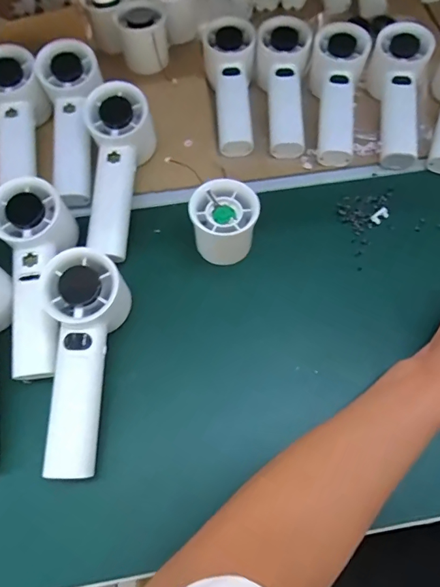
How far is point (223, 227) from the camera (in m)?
0.340
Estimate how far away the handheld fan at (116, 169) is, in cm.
38.6
